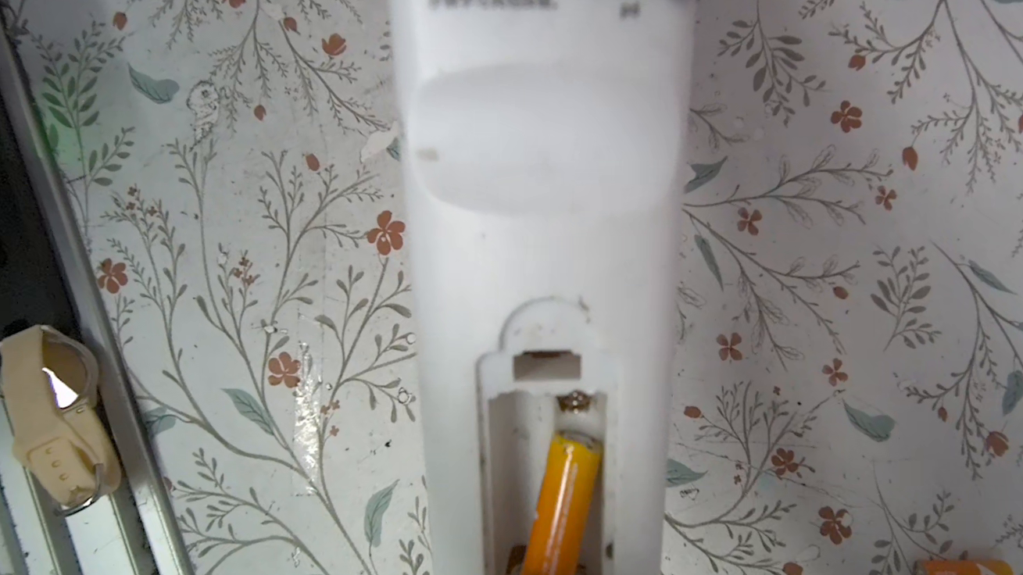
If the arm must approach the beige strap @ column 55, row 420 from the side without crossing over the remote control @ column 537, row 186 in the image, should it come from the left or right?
left
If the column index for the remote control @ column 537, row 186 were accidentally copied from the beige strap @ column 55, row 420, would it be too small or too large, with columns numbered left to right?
too small
